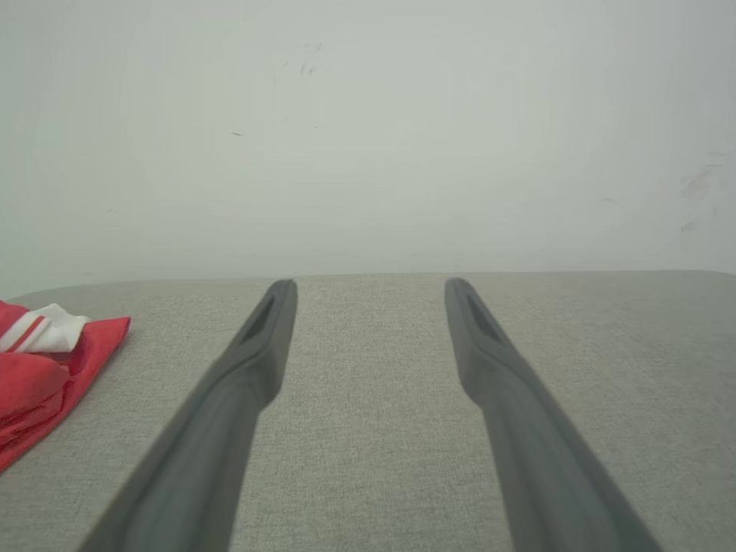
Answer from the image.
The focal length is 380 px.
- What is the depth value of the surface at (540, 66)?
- 554 millimetres
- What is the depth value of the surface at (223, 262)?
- 637 millimetres
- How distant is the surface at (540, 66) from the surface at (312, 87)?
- 351 millimetres
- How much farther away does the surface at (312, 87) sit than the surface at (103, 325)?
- 204 millimetres
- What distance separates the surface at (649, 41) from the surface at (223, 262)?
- 780 millimetres
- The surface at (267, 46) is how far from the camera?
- 511 millimetres
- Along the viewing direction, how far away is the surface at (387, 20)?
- 510 millimetres
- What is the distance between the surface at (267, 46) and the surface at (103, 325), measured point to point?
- 413 millimetres
